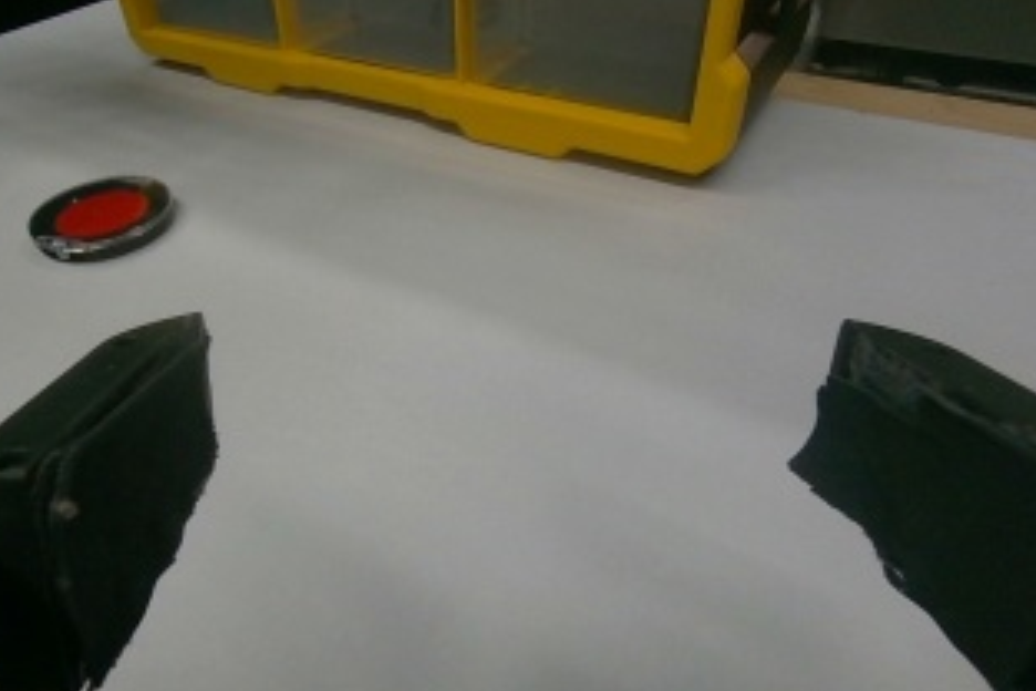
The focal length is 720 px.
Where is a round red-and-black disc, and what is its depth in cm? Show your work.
Pixel: (111, 214)
Opposite edges: (34, 242), (169, 197)
Size in pixels = sqrt((169 - 34)^2 + (242 - 197)^2) = 142 px
Real size: about 5.9 cm
Depth = focal length * real size / size in pixels = 720 * 5.9 / 142 = 29.9 cm
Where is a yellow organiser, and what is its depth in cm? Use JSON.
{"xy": [589, 34], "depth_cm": 32.0}
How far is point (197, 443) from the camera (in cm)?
8.9
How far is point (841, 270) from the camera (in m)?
0.27
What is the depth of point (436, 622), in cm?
17.3
